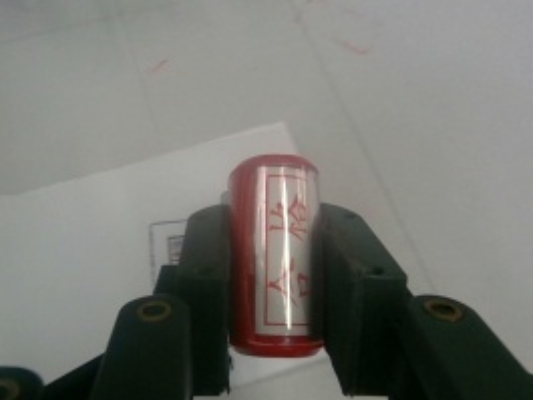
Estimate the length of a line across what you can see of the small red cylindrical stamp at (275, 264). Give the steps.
Actual size ≈ 4.4 cm
Edge pixels: (275, 155), (275, 354)
Size in the image = 354 − 155 = 199 px
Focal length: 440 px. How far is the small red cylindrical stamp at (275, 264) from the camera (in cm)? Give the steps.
Depth = focal length × actual size ÷ size in the image = 440 × 4.4 ÷ 199 = 9.7 cm
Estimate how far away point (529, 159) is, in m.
0.208
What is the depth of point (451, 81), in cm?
22.4
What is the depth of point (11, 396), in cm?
5.7
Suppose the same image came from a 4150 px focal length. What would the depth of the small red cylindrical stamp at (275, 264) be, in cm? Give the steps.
Depth = focal length × actual size ÷ size in the image = 4150 × 4.4 ÷ 199 = 91.8 cm
